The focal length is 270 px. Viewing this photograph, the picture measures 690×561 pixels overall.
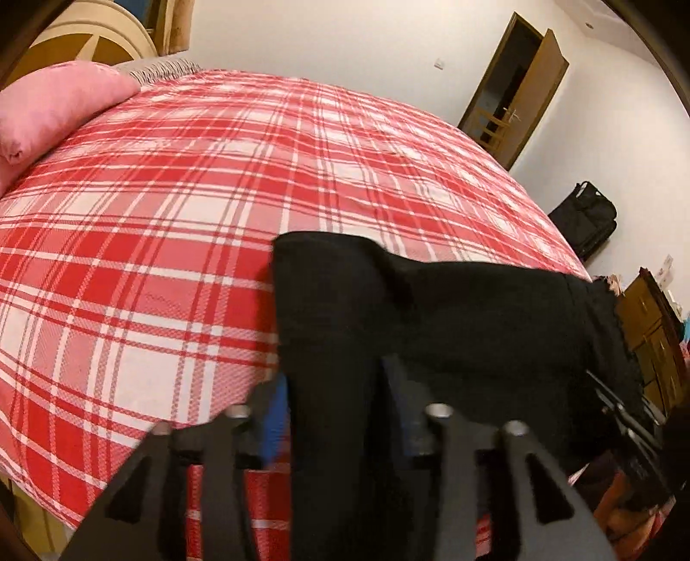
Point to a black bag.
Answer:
(587,220)

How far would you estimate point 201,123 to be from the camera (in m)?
0.362

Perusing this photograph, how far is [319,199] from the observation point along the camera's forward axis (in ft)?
0.976

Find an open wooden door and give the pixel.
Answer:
(536, 89)

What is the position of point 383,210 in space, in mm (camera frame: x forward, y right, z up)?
(326, 60, 107)

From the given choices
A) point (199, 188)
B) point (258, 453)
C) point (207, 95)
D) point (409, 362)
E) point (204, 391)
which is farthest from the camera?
point (207, 95)

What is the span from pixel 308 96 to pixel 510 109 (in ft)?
6.613

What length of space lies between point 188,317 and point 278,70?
2.040 metres

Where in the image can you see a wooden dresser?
(651,319)

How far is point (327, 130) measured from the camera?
475 millimetres

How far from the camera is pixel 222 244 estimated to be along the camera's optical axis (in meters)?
0.208

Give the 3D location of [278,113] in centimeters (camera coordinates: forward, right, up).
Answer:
(47.4, -12.8, 39.5)

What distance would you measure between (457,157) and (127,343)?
859 mm

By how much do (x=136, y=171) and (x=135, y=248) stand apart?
15.5 cm

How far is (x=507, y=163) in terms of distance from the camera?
7.417ft

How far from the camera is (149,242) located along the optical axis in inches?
7.28

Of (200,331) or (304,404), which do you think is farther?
(200,331)

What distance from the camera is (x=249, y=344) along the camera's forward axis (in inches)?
6.54

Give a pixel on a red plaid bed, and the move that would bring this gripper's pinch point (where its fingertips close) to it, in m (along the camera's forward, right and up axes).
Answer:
(173, 216), offset (0.079, -0.156, 0.109)

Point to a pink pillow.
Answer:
[52,108]

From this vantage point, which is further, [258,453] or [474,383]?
[474,383]

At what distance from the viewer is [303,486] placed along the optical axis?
0.309ft
